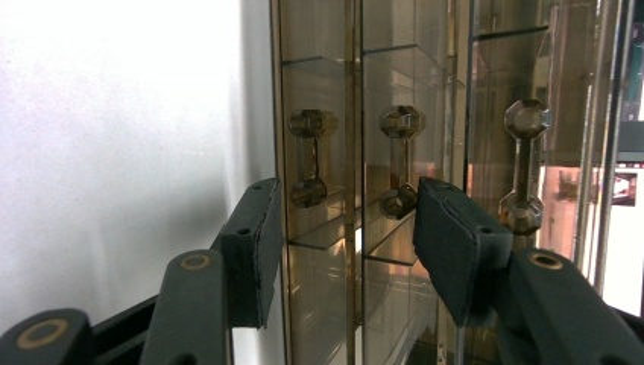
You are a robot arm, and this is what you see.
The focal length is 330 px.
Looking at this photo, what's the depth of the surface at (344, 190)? 12.1cm
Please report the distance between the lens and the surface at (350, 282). 12.4cm
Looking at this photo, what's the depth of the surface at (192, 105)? 9.8cm
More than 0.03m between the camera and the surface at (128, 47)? yes
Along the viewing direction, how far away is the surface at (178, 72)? 9.3cm
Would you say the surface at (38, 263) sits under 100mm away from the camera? yes
